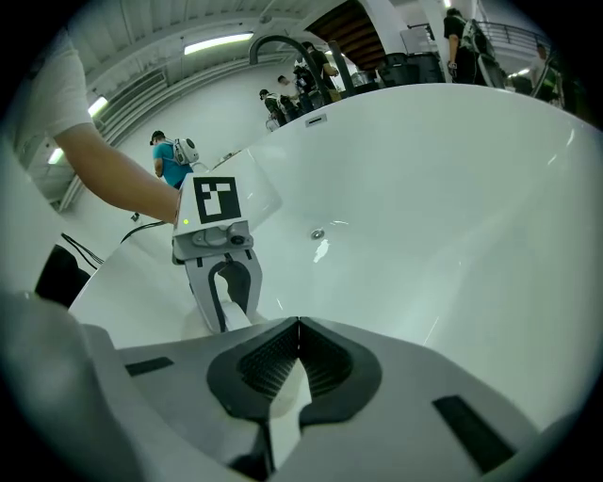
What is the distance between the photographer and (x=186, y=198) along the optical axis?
0.399 feet

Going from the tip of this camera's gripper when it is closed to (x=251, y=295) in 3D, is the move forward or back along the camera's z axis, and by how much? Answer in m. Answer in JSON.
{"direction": "forward", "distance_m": 0.082}

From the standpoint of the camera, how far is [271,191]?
102.3 centimetres

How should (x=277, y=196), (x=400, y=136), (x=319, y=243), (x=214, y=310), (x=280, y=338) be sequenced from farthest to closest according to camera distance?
(x=277, y=196)
(x=319, y=243)
(x=400, y=136)
(x=214, y=310)
(x=280, y=338)

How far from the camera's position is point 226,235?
0.540 feet

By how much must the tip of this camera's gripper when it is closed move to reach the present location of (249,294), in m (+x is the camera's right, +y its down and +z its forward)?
(-0.063, 0.015, 0.081)

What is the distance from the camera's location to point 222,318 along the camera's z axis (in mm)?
151

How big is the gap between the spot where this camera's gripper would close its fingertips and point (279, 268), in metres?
0.573

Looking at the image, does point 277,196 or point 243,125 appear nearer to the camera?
point 277,196

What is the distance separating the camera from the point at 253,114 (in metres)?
2.435

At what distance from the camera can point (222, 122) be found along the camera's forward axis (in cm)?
217.3

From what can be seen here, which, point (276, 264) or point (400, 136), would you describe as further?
point (276, 264)

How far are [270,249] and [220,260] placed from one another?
24.40 inches

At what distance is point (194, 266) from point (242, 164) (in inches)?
40.89

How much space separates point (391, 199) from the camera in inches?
14.84

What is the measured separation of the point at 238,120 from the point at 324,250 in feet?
11.395

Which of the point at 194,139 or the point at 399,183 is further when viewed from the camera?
the point at 194,139

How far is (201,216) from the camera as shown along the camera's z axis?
0.436 feet

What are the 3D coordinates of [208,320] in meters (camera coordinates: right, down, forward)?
(-0.107, 0.088, 0.141)

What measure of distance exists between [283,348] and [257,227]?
995 millimetres

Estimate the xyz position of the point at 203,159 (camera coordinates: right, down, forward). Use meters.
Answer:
(-1.864, -1.661, 2.219)

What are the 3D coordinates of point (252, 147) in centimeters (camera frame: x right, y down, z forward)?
(-33.1, -69.6, 87.5)

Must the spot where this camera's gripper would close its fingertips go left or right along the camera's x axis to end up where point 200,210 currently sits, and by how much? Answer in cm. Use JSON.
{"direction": "left", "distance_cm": 9.8}

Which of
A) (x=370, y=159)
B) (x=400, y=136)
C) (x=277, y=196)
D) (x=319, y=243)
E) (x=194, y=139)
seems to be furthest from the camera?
(x=194, y=139)

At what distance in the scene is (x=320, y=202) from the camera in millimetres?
672

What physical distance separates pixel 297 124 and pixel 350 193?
0.371 m

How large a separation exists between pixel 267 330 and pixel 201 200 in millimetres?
142
